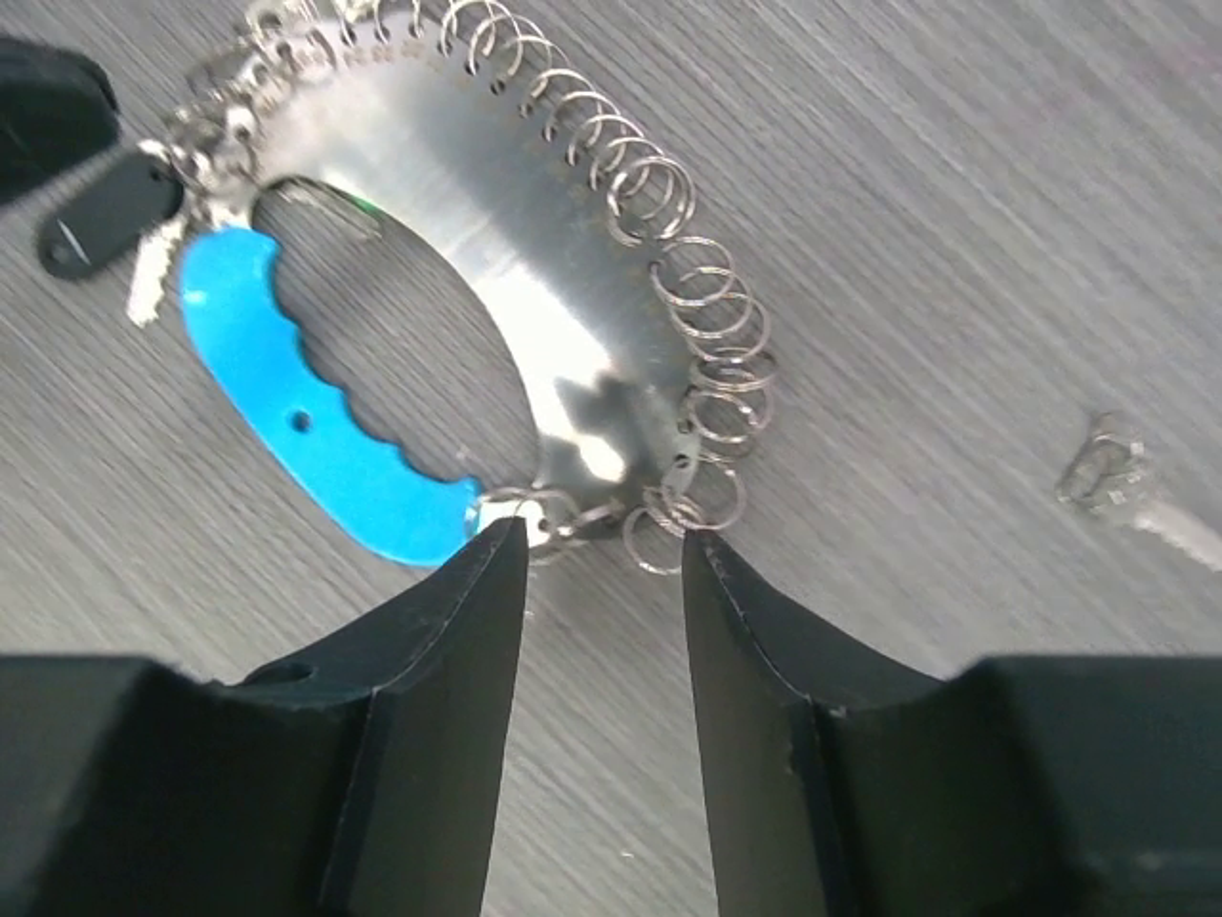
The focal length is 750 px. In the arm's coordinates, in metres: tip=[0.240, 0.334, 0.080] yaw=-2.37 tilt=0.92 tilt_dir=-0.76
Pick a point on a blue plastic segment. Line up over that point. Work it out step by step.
Blue plastic segment: pixel (405, 514)
Spot straight below the gripper: (614, 532)
Gap right in the image ≈ -0.059 m
Gap up in the image ≈ 0.005 m
Image right, in the arm's axes = (cos(yaw), sin(yaw)) = (cos(-2.37), sin(-2.37)) = (-0.717, -0.697)
Image up, in the arm's axes = (-sin(yaw), cos(yaw)) = (0.697, -0.717)
Move = gap right × image right + gap up × image up = -0.059 × (-0.717, -0.697) + 0.005 × (0.697, -0.717) = (0.046, 0.038) m
Target = tip + move = (0.240, 0.334) + (0.046, 0.038) = (0.286, 0.372) m
Distance to move = √(0.046² + 0.038²) = 0.060 m
Lined up already (within 0.02 m)? 0.060 ≥ 0.02, so no
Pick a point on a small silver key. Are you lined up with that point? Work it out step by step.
Small silver key: pixel (1110, 482)
Spot straight below the gripper: (614, 532)
Gap right in the image ≈ 0.138 m
Gap up in the image ≈ 0.014 m
Image right, in the arm's axes = (cos(yaw), sin(yaw)) = (cos(-2.37), sin(-2.37)) = (-0.717, -0.697)
Image up, in the arm's axes = (-sin(yaw), cos(yaw)) = (0.697, -0.717)
Move = gap right × image right + gap up × image up = 0.138 × (-0.717, -0.697) + 0.014 × (0.697, -0.717) = (-0.089, -0.106) m
Target = tip + move = (0.240, 0.334) + (-0.089, -0.106) = (0.151, 0.228) m
Distance to move = √((-0.089)² + (-0.106)²) = 0.138 m
Lined up (within 0.02 m)? 0.138 ≥ 0.02, so no
